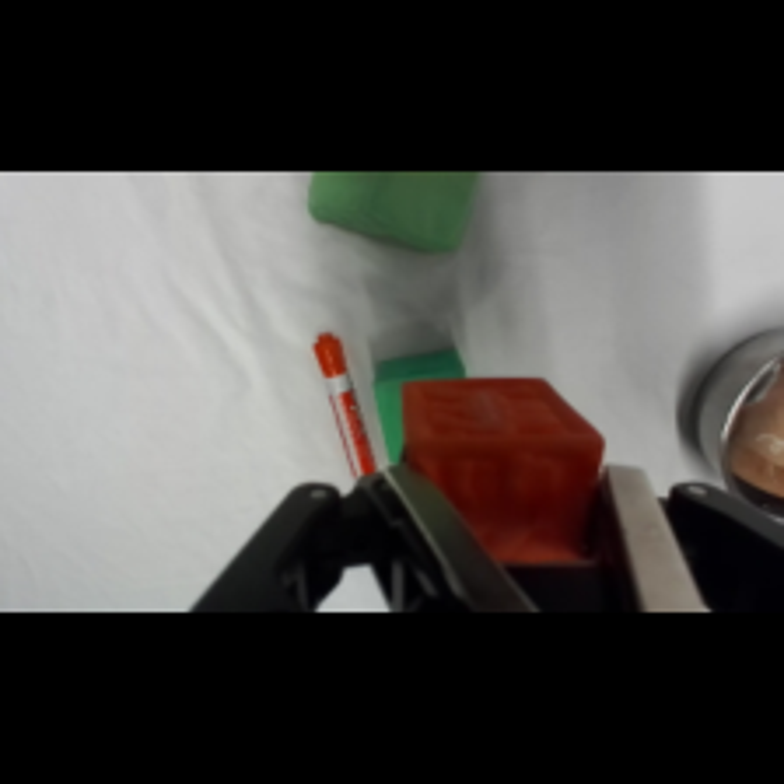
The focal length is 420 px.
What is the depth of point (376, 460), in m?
0.320
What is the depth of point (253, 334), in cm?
29.6
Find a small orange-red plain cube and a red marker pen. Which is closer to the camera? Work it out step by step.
Small orange-red plain cube: pixel (519, 467), depth ~ 11.0 cm
Red marker pen: pixel (330, 355), depth ~ 28.7 cm
Comparison: 11.0 < 28.7
Answer: small orange-red plain cube
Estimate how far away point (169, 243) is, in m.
0.279
